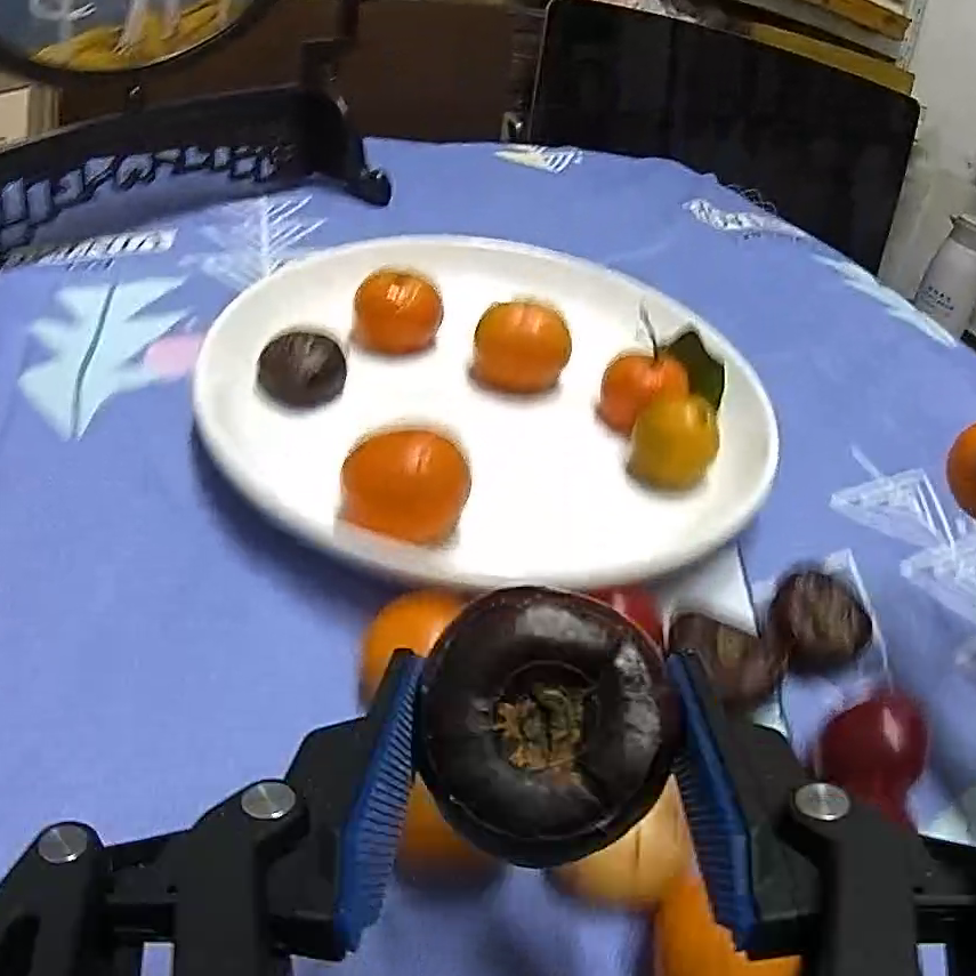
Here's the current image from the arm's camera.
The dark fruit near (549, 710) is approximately 41 millimeters in width.
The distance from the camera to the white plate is 281 millimeters.
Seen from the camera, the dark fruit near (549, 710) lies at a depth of 105 millimeters.
